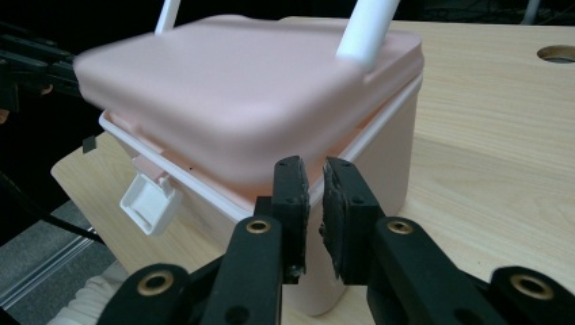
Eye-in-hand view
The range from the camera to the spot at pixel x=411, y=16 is 1770 mm.
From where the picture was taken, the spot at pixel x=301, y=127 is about 124 mm away.
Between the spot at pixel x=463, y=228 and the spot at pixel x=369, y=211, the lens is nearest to the spot at pixel x=369, y=211.
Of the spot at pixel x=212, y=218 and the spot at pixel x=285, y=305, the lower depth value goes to the spot at pixel x=212, y=218.
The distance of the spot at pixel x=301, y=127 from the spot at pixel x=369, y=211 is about 58 mm.
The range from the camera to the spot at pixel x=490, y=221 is 238 mm.
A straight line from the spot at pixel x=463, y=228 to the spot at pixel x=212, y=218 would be 199 mm long.
